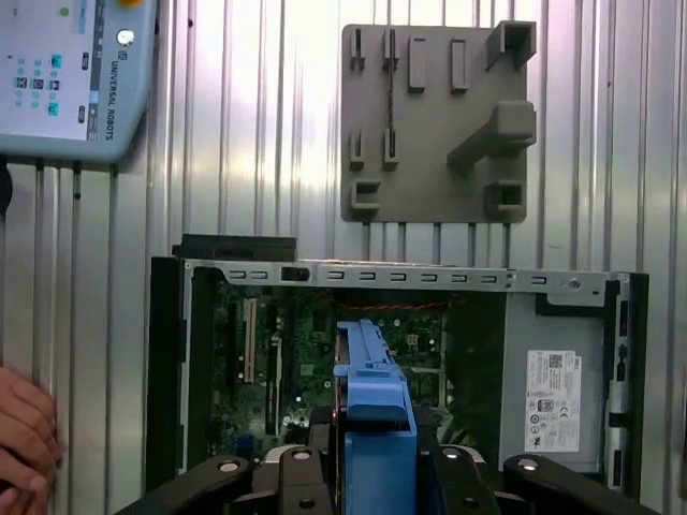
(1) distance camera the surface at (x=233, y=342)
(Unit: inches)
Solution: ~17.7 inches.
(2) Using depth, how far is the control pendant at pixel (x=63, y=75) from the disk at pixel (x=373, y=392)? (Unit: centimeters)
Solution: ~47.9 centimeters.
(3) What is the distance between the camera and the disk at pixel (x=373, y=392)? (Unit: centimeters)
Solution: ~13.3 centimeters.
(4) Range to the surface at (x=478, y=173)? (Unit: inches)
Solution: ~18.7 inches.
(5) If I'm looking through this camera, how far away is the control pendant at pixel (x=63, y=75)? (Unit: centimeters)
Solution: ~43.2 centimeters.
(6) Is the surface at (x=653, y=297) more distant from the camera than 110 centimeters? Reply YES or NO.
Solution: NO.
